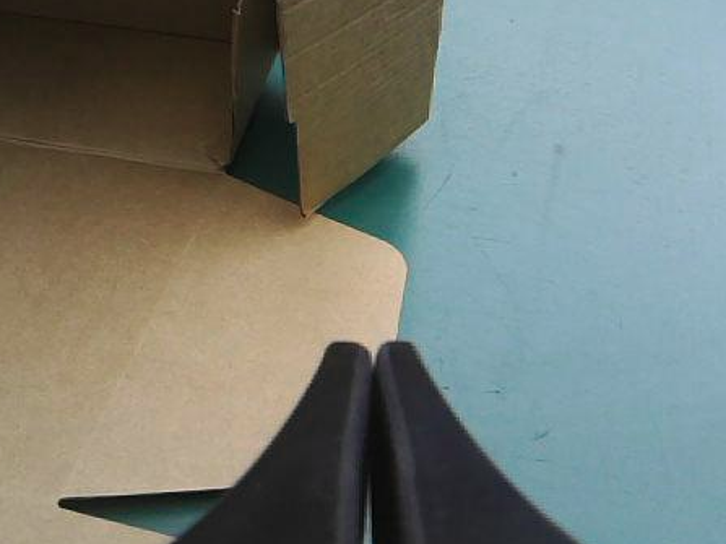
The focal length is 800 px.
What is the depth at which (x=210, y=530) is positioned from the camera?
0.074 meters

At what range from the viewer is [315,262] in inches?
14.38

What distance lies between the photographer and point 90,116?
426 mm

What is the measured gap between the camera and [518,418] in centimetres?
31.9

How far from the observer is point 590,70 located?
499 millimetres

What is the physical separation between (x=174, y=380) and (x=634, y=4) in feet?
1.431

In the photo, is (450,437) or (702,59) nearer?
(450,437)

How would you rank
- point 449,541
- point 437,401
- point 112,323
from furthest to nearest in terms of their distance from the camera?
point 112,323 > point 437,401 > point 449,541

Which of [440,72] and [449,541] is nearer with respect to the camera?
[449,541]

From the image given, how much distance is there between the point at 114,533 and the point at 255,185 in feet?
0.590

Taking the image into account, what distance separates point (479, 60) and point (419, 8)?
0.158 metres

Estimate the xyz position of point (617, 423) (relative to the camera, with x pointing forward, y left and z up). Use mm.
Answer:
(321, -99, -58)

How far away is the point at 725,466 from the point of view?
0.312 meters

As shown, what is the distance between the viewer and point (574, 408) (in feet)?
1.061

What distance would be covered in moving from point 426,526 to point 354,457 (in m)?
0.018

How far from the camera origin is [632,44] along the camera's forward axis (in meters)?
0.526

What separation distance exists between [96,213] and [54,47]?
0.494 ft

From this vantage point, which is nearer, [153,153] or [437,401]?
[437,401]

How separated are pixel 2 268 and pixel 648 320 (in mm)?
282

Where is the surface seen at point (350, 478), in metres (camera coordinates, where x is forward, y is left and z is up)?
(0.086, 0.001, -0.021)

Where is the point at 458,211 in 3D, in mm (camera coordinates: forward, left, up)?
(397, -48, 30)

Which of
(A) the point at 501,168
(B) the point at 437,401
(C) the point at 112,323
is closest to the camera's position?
(B) the point at 437,401

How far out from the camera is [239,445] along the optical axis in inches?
11.82
